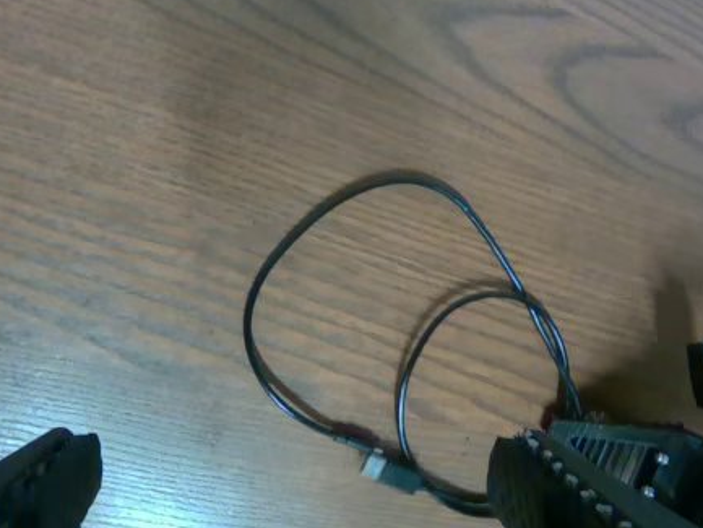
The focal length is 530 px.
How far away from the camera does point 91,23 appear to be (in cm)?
27.0

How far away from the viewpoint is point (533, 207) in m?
0.367

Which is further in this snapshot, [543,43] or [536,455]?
[543,43]

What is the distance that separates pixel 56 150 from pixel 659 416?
0.441 m

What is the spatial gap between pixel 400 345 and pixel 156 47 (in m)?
0.224

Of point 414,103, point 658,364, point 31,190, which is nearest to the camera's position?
point 31,190

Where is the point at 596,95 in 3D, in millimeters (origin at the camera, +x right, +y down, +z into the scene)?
(168, -117, 384)

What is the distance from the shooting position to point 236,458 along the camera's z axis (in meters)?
0.298

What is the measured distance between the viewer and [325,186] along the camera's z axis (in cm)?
31.6

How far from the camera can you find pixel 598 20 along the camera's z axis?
0.385 metres

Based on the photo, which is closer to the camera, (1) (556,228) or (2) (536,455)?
(2) (536,455)

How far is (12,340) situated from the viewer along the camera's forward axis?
25.7cm

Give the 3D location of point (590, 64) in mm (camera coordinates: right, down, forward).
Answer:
(163, -137, 382)

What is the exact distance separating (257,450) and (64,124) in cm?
21.1

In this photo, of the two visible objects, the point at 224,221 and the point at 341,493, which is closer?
the point at 224,221

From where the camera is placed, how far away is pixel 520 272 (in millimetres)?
364

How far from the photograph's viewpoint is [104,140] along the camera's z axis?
0.273 m

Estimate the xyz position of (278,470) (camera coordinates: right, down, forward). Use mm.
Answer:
(-44, 122, 307)

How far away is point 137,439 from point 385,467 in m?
0.149

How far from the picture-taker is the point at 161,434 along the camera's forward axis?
0.930 ft

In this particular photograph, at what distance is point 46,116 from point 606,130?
0.360 meters

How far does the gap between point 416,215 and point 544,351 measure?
0.132m

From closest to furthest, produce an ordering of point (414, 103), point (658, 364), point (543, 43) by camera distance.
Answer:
1. point (414, 103)
2. point (543, 43)
3. point (658, 364)
